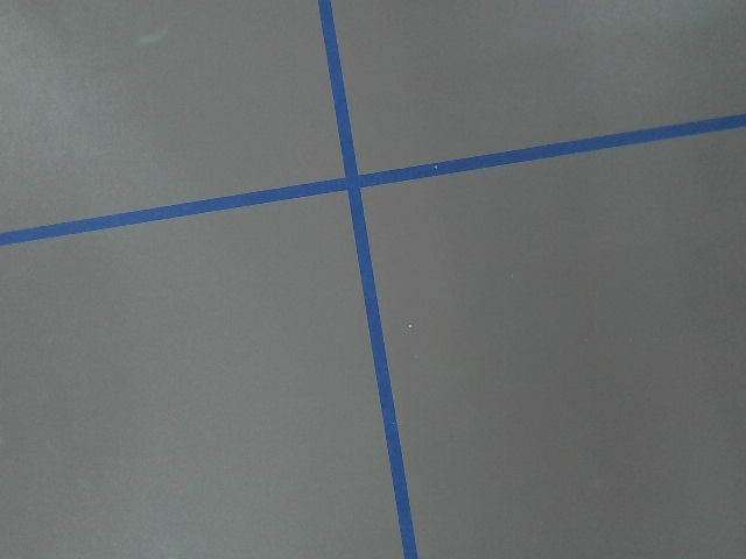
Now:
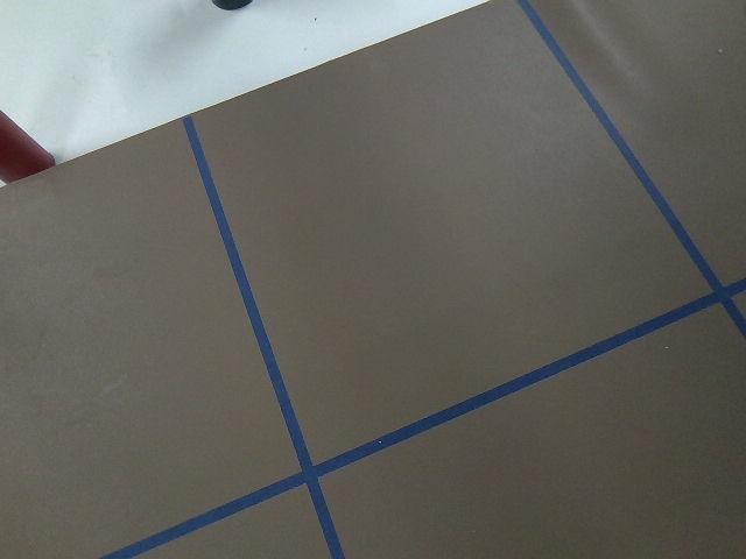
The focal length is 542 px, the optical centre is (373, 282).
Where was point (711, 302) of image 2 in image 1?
out of view
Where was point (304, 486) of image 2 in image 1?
[345, 192]
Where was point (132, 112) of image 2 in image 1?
out of view
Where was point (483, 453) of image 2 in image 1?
[544, 204]
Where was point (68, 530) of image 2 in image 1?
[87, 179]
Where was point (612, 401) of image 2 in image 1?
[702, 184]
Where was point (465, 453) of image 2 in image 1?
[525, 200]
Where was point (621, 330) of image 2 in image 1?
[740, 111]
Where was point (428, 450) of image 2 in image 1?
[486, 187]
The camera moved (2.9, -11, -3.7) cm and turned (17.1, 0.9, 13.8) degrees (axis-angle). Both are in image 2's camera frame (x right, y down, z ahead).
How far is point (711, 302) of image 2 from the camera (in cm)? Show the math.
Same point in image 1: out of view, so can't triangulate
Depth ≈ 49.0 cm
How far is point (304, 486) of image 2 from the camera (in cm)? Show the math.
Same point in image 1: (345, 192)
Lens distortion: small
With the camera's turn undone = (345, 192) rotated by (-17.1, -0.9, -13.8) degrees = (335, 364)
Shift in y = 364 − 486 = -122 px
Pixels from centre = 364 − 282 = 82 px
Depth = (focal length × move down − pixels from centre × move ahead) ÷ shift = (542 × (-11) − 82 × (-3.7)) ÷ (-122) = (-5962 − (-303.4)) ÷ (-122) = -5658.6 ÷ (-122) = 46.4 cm
